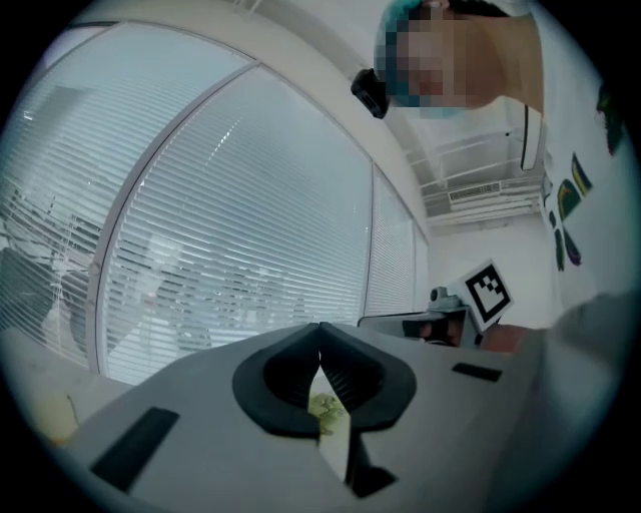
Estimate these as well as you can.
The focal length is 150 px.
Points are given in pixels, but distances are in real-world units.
(1) Tell me the distance between the point at (x=396, y=178) and the point at (x=328, y=317).
Solution: 171.8 centimeters
(2) How far off is the point at (x=448, y=277) from whoever took this picture?
Solution: 243.6 centimeters
(3) From this vantage point, how far off is the point at (x=214, y=154)?
Solution: 40.3 centimeters
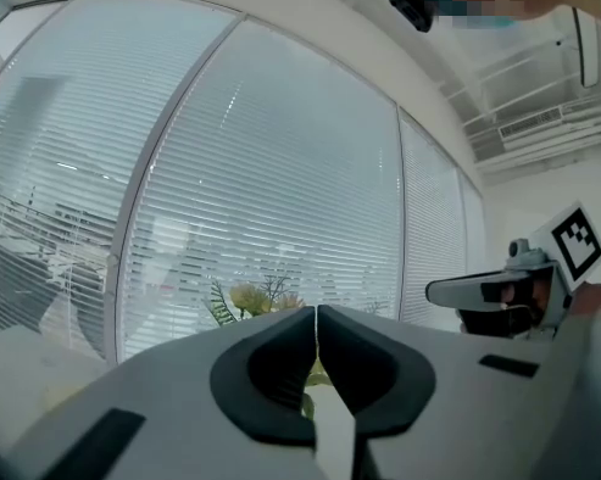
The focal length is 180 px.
(4) Tell me the distance between the point at (x=318, y=149) and the point at (x=400, y=207).
Solution: 55.5 centimeters
(5) How far off is the point at (x=471, y=191) from whoever took this picture?
Solution: 166.4 centimeters
(6) From this vantage point, how far off is the point at (x=429, y=291)?
Solution: 16.2 centimeters
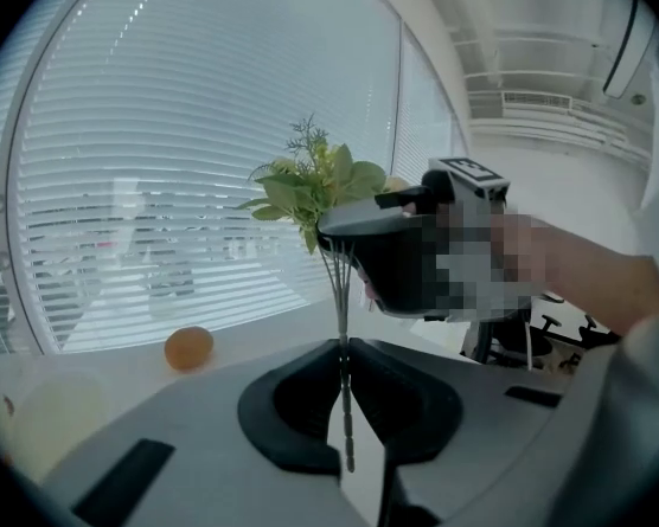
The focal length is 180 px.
(7) Tell me the distance between the point at (x=185, y=263) and the point at (x=343, y=237).
Solution: 36.6 centimeters
(8) How far off is the point at (x=343, y=237) from whoever took this picture?
Solution: 15.6 centimeters
(9) From this vantage point, how far off is the point at (x=185, y=263)?
Solution: 33.1 centimeters
